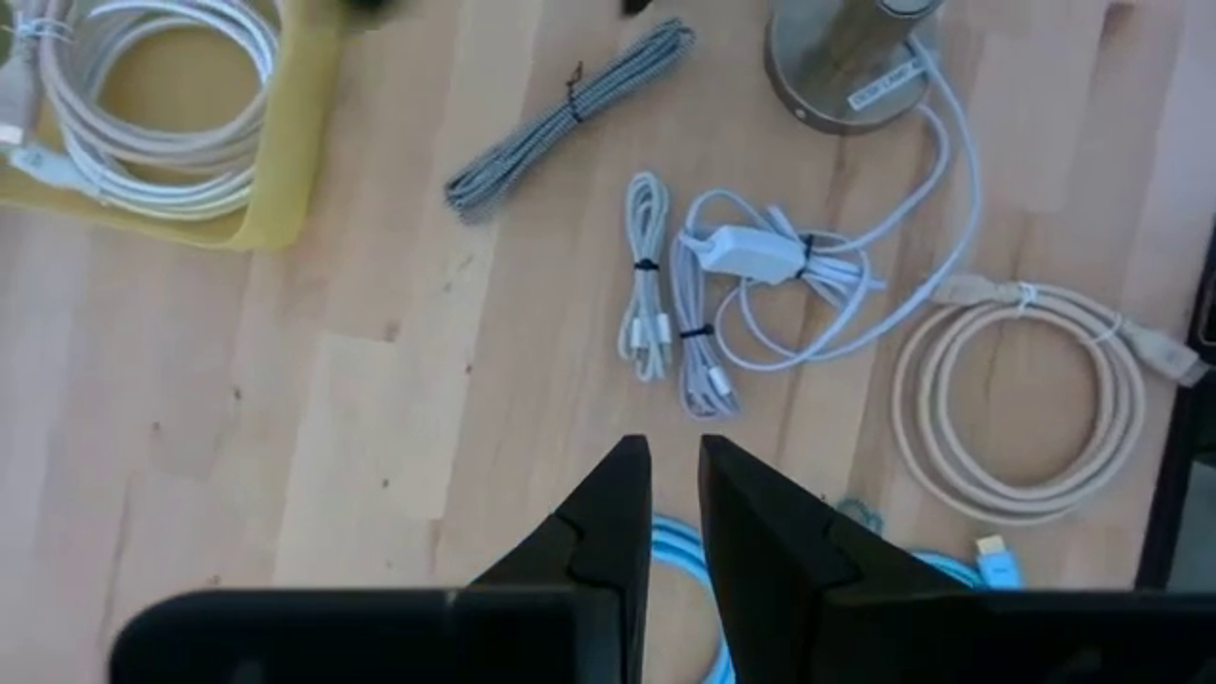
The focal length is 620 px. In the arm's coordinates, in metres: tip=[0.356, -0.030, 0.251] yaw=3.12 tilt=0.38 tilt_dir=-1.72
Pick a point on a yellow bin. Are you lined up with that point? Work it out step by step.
Yellow bin: pixel (183, 82)
Going straight down, the gripper lands at: (610, 394)
Gap right in the picture: about -0.248 m
Gap up in the picture: about 0.183 m
Picture right, in the arm's axes = (cos(yaw), sin(yaw)) = (cos(3.12), sin(3.12)) = (-1.000, 0.022)
Picture up, in the arm's axes = (-sin(yaw), cos(yaw)) = (-0.022, -1.000)
Move = gap right * picture right + gap up * picture up = -0.248 * (-1.000, 0.022) + 0.183 * (-0.022, -1.000) = (0.244, -0.188) m
Target = tip + move = (0.356, -0.030) + (0.244, -0.188) = (0.600, -0.218) m
Distance to move = sqrt(0.244^2 + (-0.188)^2) = 0.308 m
Lined up (within 0.02 m)? 0.308 >= 0.02, so no
